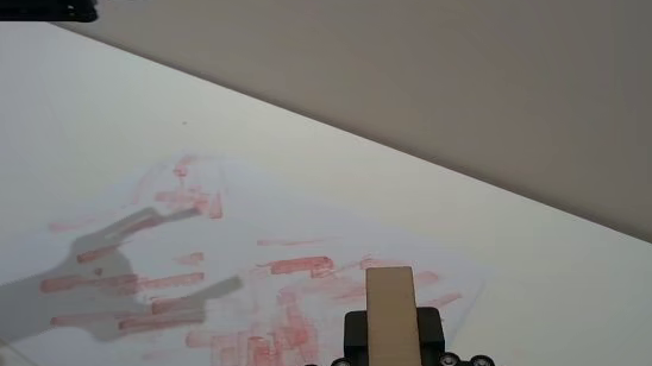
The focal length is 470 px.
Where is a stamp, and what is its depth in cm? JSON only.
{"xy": [392, 311], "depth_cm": 15.8}
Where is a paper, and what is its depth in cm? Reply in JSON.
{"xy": [227, 276], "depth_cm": 30.6}
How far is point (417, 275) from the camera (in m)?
0.323
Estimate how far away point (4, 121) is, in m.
0.428
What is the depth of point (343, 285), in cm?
30.9
